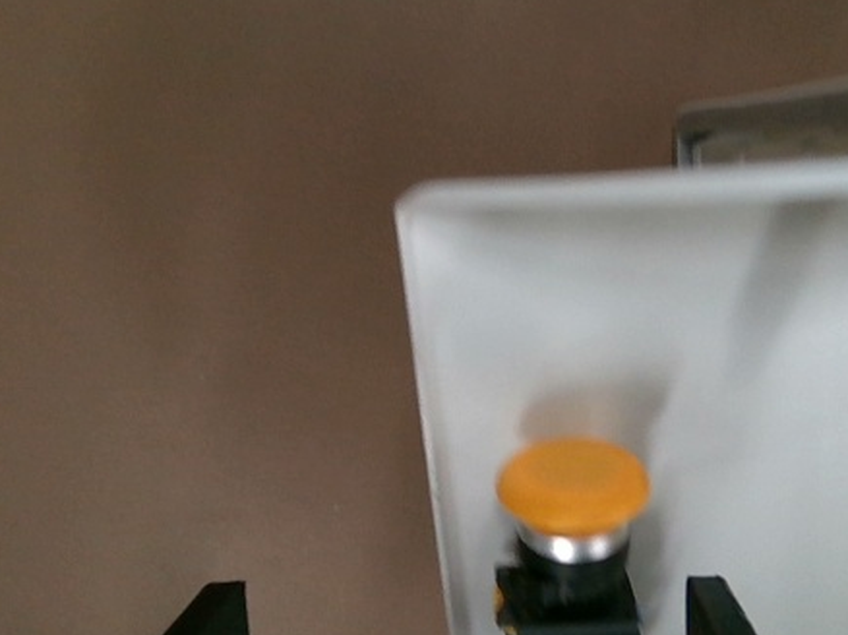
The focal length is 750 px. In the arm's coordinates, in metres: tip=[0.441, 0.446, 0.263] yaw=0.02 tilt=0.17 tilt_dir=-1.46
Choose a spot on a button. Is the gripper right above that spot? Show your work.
Button: at (574, 488)
Going straight down, the gripper lands at: (473, 500)
Offset right in the picture ~ 0.025 m
Offset up in the picture ~ 0.012 m
Picture right, in the arm's axes = (cos(yaw), sin(yaw)) = (cos(0.02), sin(0.02)) = (1.000, 0.020)
Picture up, in the arm's axes = (-sin(yaw), cos(yaw)) = (-0.020, 1.000)
Move = offset right * picture right + offset up * picture up = 0.025 * (1.000, 0.020) + 0.012 * (-0.020, 1.000) = (0.025, 0.013) m
New position = tip + move = (0.441, 0.446) + (0.025, 0.013) = (0.466, 0.459) m
Distance to move = sqrt(0.025**2 + 0.013**2) = 0.028 m
Lined up (within 0.02 m)? 0.028 >= 0.02, so no
